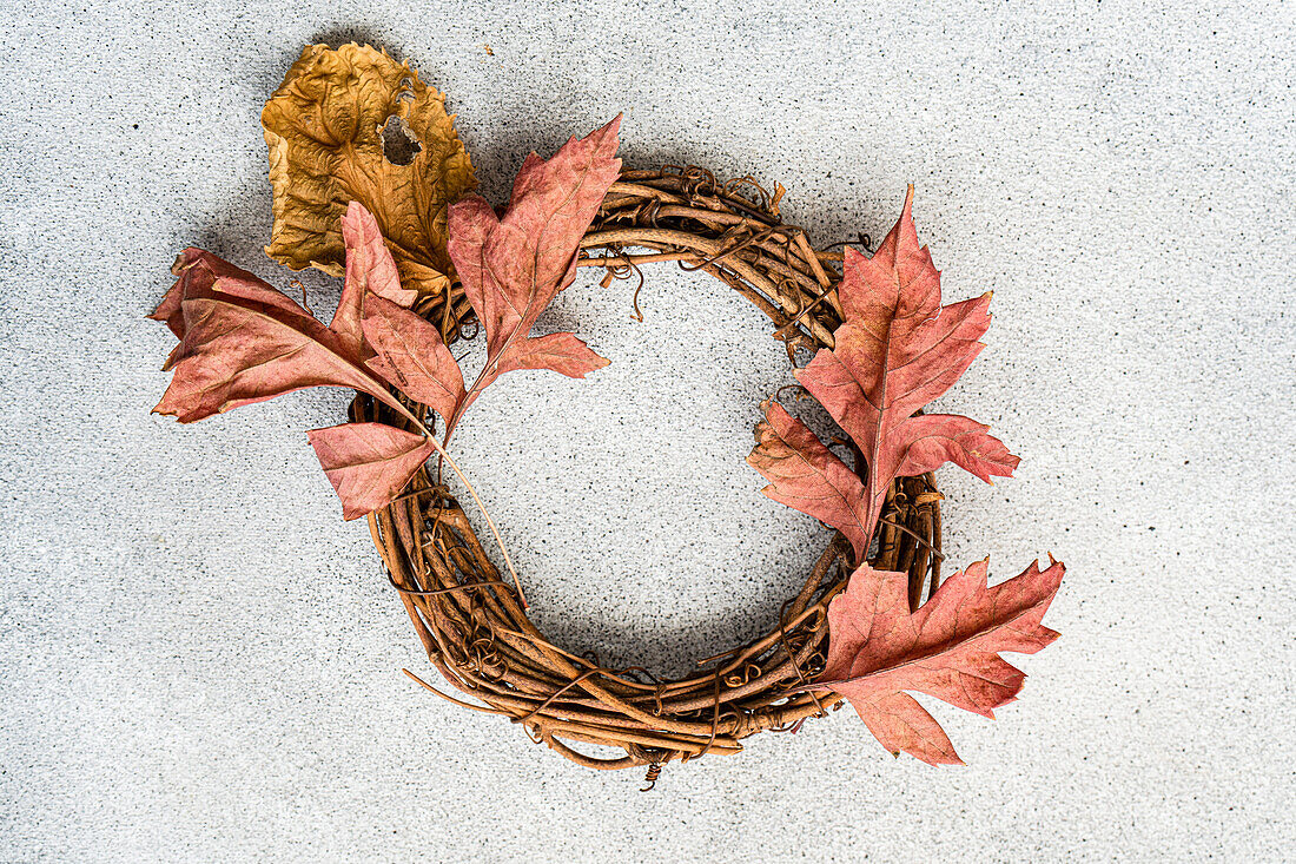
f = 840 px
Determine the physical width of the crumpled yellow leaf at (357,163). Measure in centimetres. 7.0 cm
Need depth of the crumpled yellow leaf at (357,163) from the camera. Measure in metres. 0.296 m
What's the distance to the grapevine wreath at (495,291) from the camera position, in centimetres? 28.1 cm
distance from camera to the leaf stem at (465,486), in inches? 11.9 in
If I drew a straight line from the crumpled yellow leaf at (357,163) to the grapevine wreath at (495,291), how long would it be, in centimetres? 7.2 cm
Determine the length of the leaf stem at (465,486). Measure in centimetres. 8.5 cm
